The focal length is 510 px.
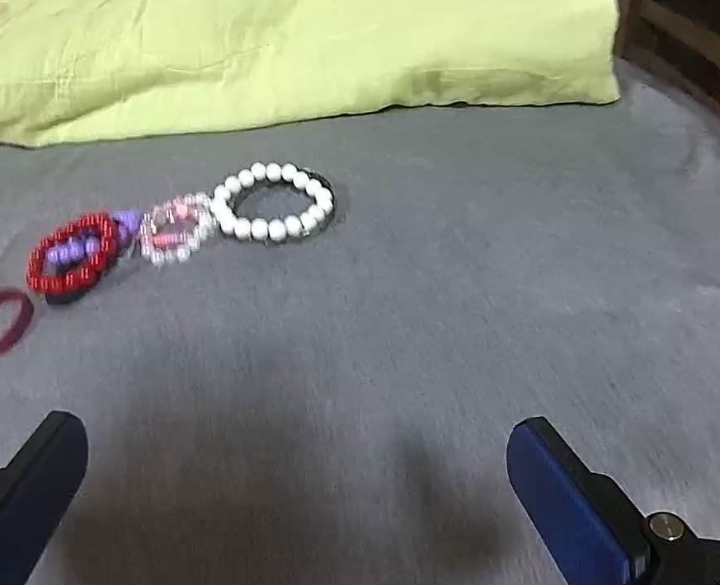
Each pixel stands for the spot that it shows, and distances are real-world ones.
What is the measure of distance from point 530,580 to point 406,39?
0.355m

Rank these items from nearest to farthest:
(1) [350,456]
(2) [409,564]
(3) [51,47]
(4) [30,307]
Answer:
(2) [409,564], (1) [350,456], (4) [30,307], (3) [51,47]

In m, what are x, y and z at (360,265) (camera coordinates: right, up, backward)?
(0.000, 0.013, -0.256)

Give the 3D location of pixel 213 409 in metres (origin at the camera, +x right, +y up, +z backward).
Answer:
(-0.059, -0.048, -0.196)

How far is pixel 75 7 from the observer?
1.269 feet

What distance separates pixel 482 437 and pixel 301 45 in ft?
1.067

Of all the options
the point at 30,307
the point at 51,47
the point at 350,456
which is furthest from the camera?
the point at 51,47

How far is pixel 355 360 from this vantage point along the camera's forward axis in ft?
0.702

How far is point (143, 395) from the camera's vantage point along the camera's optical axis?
0.200 m

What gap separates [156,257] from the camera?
0.838ft

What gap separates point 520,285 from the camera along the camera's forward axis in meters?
0.246

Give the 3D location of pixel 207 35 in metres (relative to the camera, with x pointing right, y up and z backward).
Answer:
(-0.120, 0.211, -0.363)

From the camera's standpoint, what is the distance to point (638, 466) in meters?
0.174

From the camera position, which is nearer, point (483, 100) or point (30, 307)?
point (30, 307)

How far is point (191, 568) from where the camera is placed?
0.491ft

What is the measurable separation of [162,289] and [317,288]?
0.079m

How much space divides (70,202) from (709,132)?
20.66 inches

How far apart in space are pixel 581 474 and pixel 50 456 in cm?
10.6

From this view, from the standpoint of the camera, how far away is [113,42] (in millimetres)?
346

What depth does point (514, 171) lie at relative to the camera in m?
0.318

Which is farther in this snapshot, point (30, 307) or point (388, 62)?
point (388, 62)

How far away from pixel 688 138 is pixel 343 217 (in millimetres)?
308
